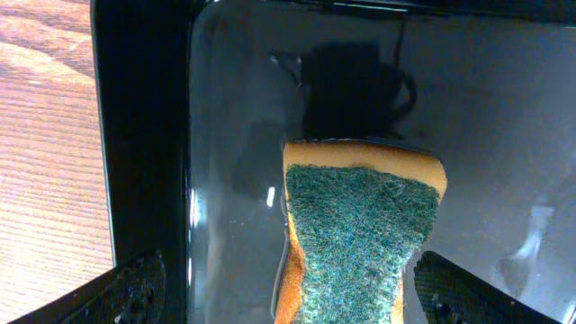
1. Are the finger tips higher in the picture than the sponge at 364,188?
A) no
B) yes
A)
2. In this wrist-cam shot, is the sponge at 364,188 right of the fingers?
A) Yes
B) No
A)
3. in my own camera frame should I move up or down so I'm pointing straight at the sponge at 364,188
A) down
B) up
B)
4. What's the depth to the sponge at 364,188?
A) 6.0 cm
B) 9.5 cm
B)
